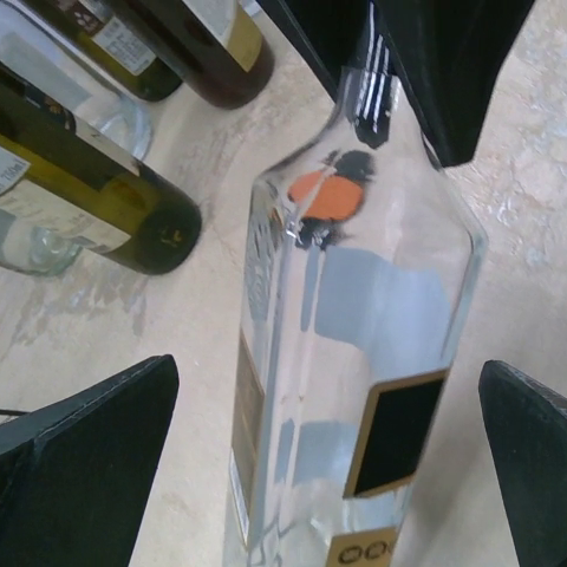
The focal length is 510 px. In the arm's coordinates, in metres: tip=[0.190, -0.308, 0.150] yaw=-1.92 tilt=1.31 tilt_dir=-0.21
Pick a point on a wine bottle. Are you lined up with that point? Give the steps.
Wine bottle: pixel (128, 58)
Going straight down, the gripper lands at: (327, 369)
Gap right in the image ≈ -0.248 m
Gap up in the image ≈ 0.326 m
Image right, in the arm's axes = (cos(yaw), sin(yaw)) = (cos(-1.92), sin(-1.92)) = (-0.342, -0.940)
Image up, in the arm's axes = (-sin(yaw), cos(yaw)) = (0.940, -0.342)
Move = gap right × image right + gap up × image up = -0.248 × (-0.342, -0.940) + 0.326 × (0.940, -0.342) = (0.391, 0.122) m
Goal = tip + move = (0.190, -0.308) + (0.391, 0.122) = (0.581, -0.186) m
Length of the move = √(0.391² + 0.122²) = 0.410 m
Lined up (within 0.02 m)? 0.410 ≥ 0.02, so no
